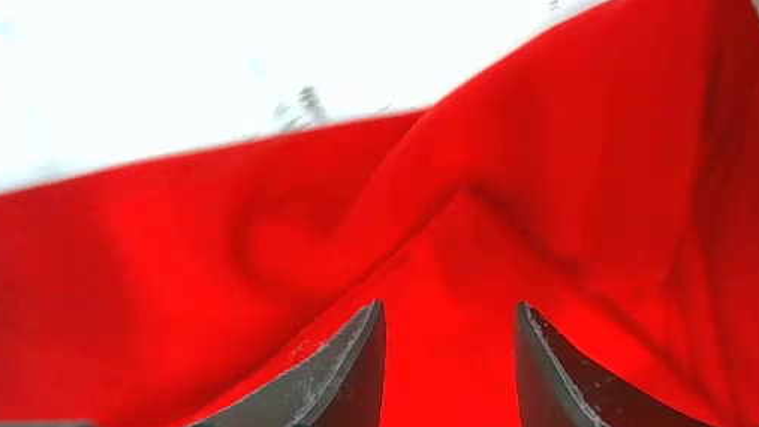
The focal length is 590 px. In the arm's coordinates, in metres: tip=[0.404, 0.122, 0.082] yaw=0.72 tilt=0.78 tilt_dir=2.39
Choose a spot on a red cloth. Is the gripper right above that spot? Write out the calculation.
Red cloth: pixel (616, 179)
Spot straight below the gripper: (463, 291)
Gap right in the picture ~ 0.049 m
Gap up in the picture ~ 0.036 m
Picture right, in the arm's axes = (cos(yaw), sin(yaw)) = (cos(0.72), sin(0.72)) = (0.752, 0.659)
Picture up, in the arm's axes = (-sin(yaw), cos(yaw)) = (-0.659, 0.752)
Move = gap right * picture right + gap up * picture up = 0.049 * (0.752, 0.659) + 0.036 * (-0.659, 0.752) = (0.013, 0.059) m
Goal = tip + move = (0.404, 0.122) + (0.013, 0.059) = (0.417, 0.181) m
Length of the move = sqrt(0.013**2 + 0.059**2) = 0.060 m
Lined up (within 0.02 m)? 0.060 >= 0.02, so no
